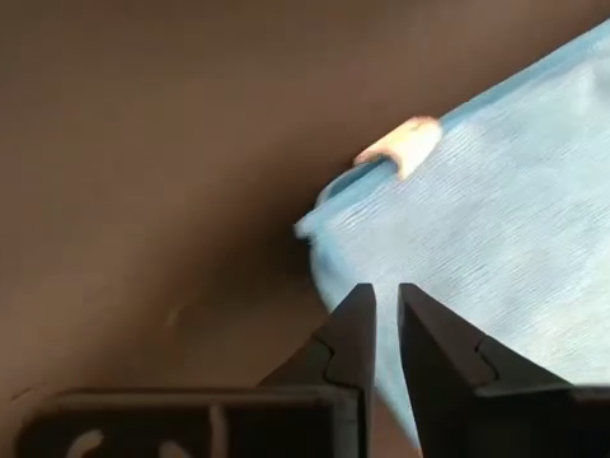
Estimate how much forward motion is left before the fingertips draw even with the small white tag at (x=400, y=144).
Along the tool axis, the small white tag at (x=400, y=144) sits beyond the tool tip by 5.2 centimetres.

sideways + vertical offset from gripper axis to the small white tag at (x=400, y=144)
To face the small white tag at (x=400, y=144) head-on, the hand should translate 0.8 centimetres to the right and 3.5 centimetres up.

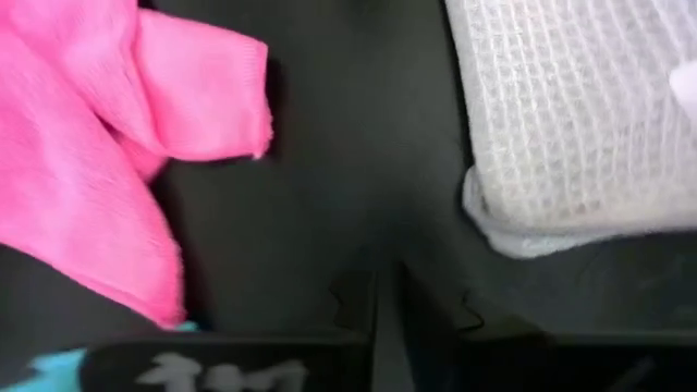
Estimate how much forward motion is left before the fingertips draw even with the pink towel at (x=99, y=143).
Along the tool axis, the pink towel at (x=99, y=143) sits beyond the tool tip by 7.9 centimetres.

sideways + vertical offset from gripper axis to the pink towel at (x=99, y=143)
To face the pink towel at (x=99, y=143) head-on, the hand should translate 13.7 centimetres to the left and 2.0 centimetres up.

